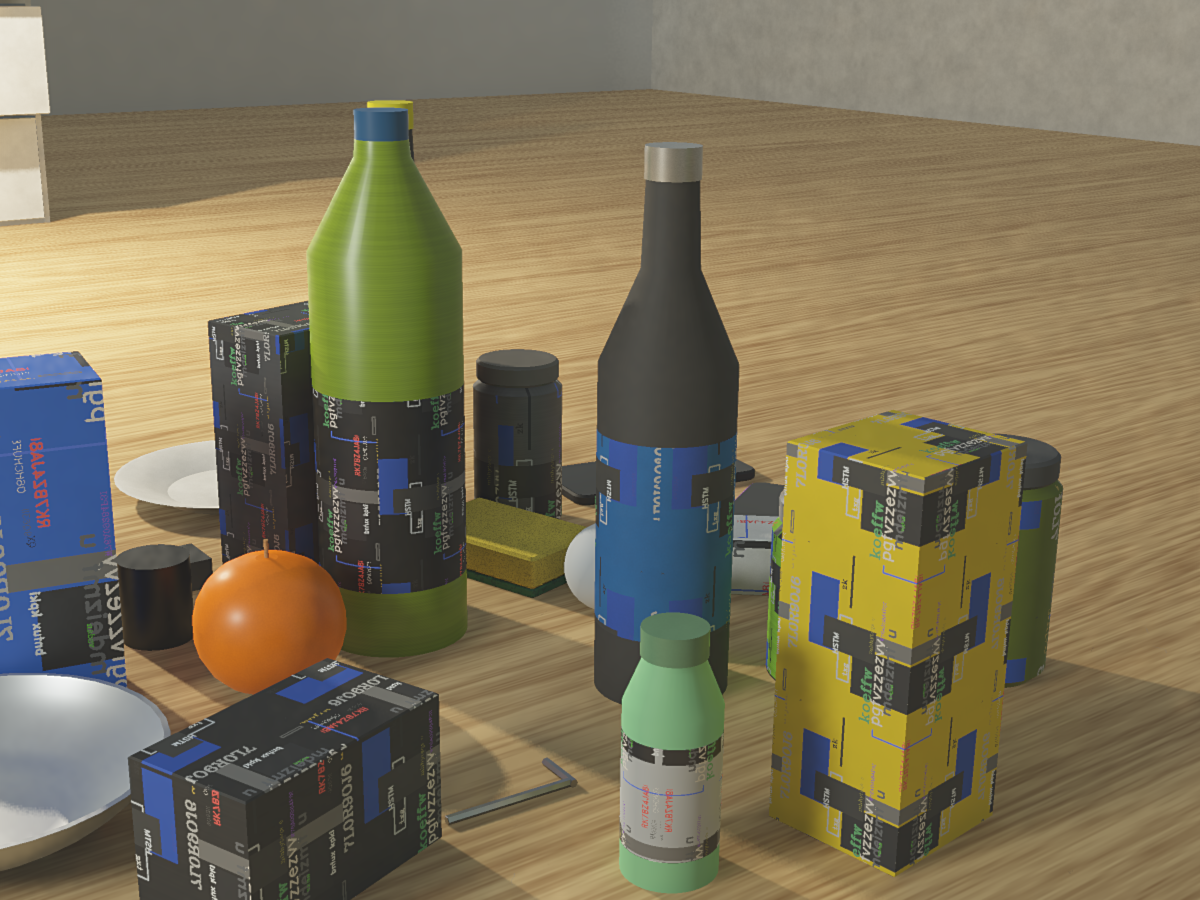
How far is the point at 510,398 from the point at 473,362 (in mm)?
531

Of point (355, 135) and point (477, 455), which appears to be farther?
point (477, 455)

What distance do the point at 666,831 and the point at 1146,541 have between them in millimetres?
584

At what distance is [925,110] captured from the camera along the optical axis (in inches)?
174.43

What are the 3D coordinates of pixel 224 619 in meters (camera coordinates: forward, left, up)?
(0.837, 0.199, -0.090)

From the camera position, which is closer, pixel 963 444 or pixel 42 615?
pixel 963 444

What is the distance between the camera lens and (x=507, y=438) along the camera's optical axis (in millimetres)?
1102

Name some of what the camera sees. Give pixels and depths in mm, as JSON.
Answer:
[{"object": "bottle", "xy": [665, 437], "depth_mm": 816}, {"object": "box", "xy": [291, 791], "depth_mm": 637}]

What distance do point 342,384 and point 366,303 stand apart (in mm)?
50

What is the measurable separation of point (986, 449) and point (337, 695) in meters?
0.308

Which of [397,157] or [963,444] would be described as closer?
[963,444]

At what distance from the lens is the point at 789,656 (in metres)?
0.724

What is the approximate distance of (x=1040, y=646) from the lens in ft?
2.925

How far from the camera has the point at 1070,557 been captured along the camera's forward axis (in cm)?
109.6

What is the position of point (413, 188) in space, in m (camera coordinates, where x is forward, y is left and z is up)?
(0.873, 0.103, 0.145)

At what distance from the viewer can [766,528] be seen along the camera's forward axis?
103.1 centimetres

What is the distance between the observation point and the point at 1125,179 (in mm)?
3137

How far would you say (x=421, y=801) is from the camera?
2.343 ft
